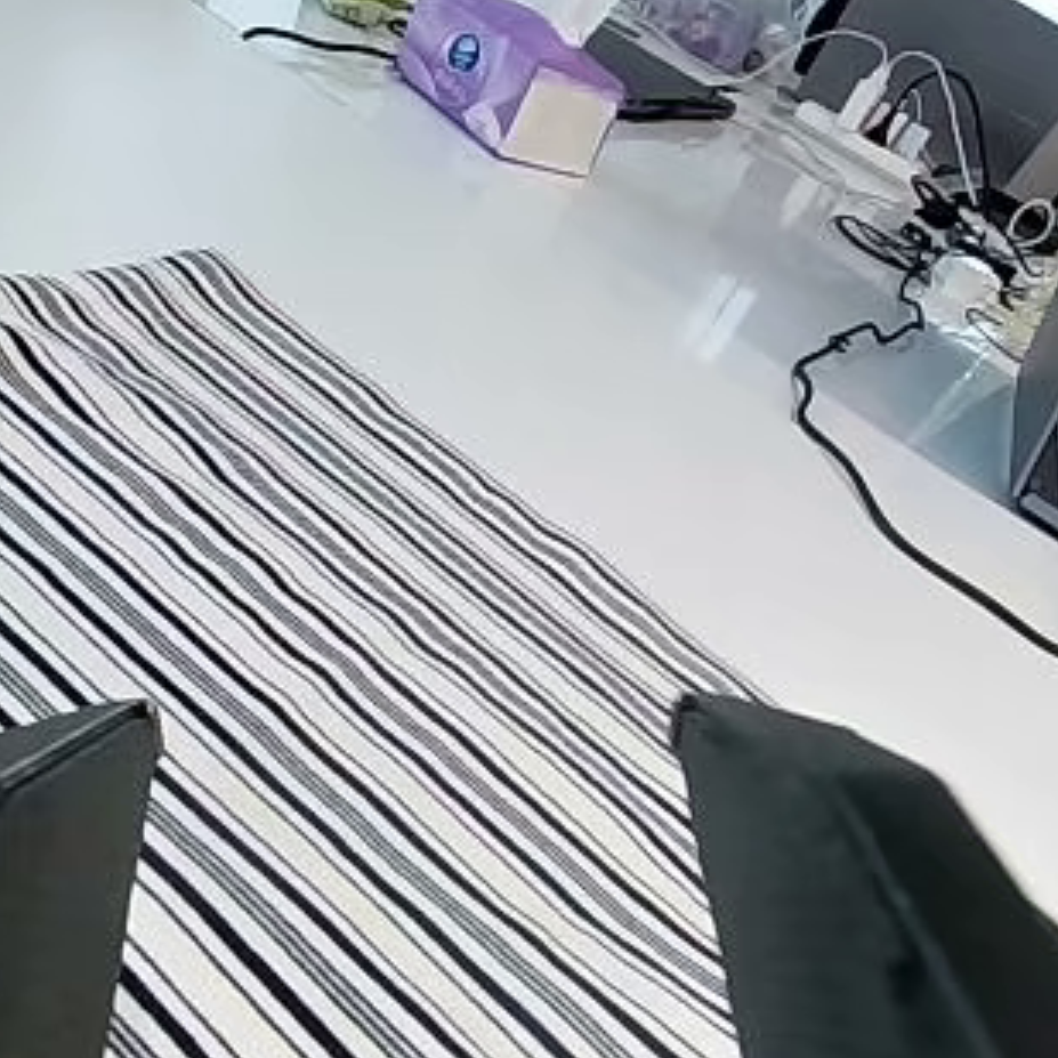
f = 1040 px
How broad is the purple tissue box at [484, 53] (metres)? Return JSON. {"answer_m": 0.081}
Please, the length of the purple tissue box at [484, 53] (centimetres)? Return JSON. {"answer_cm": 14.6}
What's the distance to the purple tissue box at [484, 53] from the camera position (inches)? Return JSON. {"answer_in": 25.8}
